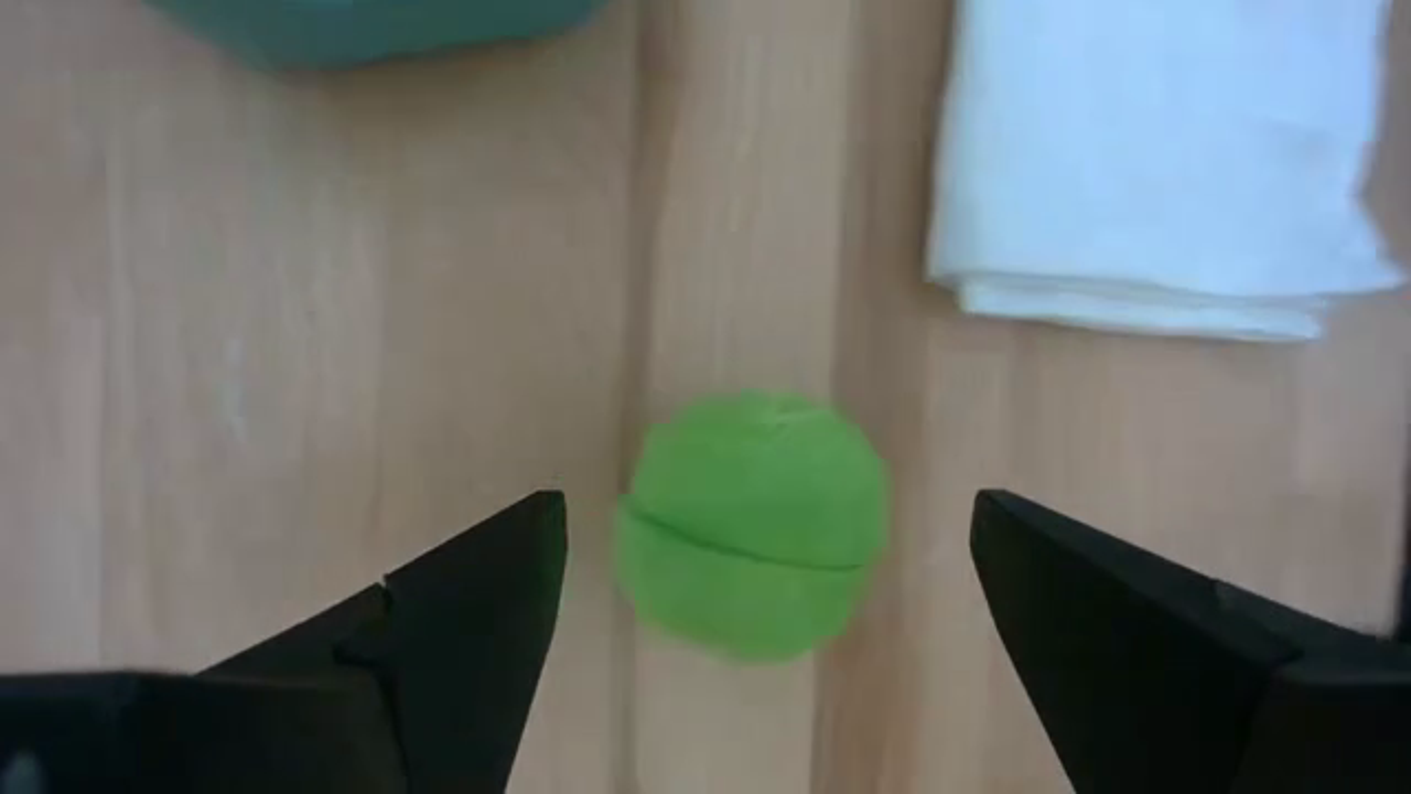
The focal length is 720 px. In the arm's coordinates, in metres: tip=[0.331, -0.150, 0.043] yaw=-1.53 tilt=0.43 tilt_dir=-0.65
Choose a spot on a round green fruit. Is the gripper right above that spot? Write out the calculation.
Round green fruit: at (752, 526)
Going straight down, the gripper lands at: (764, 522)
Offset right in the picture: about -0.002 m
Offset up in the picture: about -0.001 m
Picture right, in the arm's axes = (cos(yaw), sin(yaw)) = (cos(-1.53), sin(-1.53)) = (0.041, -0.999)
Picture up, in the arm's axes = (-sin(yaw), cos(yaw)) = (0.999, 0.041)
Move = offset right * picture right + offset up * picture up = -0.002 * (0.041, -0.999) + (-0.001) * (0.999, 0.041) = (-0.001, 0.002) m
Target = tip + move = (0.331, -0.150) + (-0.001, 0.002) = (0.330, -0.148) m
Length of the move = sqrt((-0.001)^2 + 0.002^2) = 0.002 m
Lined up (within 0.02 m)? 0.002 < 0.02, so yes
